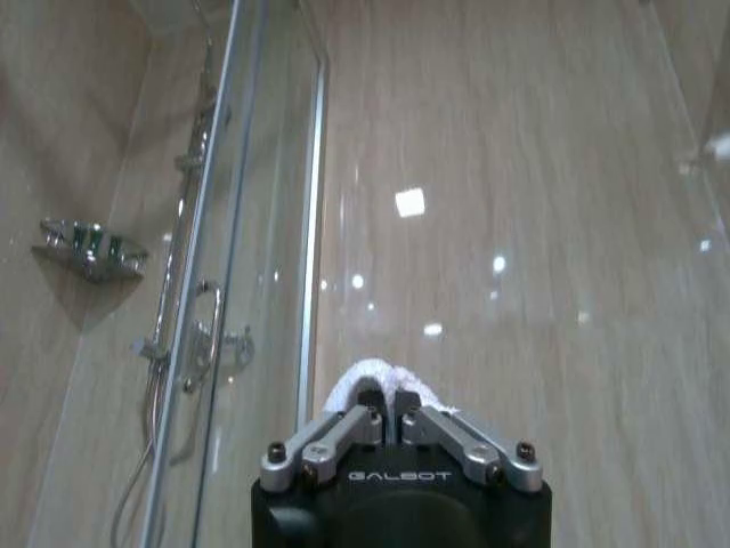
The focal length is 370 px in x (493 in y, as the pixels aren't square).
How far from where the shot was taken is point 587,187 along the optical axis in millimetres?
1010

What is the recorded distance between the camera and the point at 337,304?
1089 millimetres

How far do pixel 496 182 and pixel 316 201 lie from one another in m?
0.54

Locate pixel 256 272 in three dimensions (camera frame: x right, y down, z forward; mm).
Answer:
(-251, -14, 832)

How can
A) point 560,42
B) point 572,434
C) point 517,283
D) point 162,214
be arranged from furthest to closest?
point 162,214 → point 560,42 → point 517,283 → point 572,434

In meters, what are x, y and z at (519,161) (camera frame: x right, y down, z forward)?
(0.442, -0.261, 1.084)

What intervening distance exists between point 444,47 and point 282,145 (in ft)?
2.09

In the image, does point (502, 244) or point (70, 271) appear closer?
point (502, 244)

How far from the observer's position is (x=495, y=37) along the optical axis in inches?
48.50

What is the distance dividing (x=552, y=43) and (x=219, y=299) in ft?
3.75

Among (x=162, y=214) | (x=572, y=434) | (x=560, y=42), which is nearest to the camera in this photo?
(x=572, y=434)

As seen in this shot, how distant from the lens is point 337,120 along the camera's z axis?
1.29m

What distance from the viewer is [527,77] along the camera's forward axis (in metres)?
1.16

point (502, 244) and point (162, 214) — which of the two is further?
point (162, 214)

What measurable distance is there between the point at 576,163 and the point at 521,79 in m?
0.28

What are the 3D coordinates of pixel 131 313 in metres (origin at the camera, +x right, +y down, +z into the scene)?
(-0.799, 0.083, 1.249)

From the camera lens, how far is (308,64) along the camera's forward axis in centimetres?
127.0

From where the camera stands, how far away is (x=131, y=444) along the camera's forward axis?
1089 mm

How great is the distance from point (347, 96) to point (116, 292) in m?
0.96

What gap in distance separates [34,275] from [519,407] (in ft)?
4.74

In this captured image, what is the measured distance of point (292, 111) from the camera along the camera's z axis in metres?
1.12

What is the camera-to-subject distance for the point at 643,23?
3.637 ft

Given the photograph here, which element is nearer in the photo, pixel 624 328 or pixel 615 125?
pixel 624 328
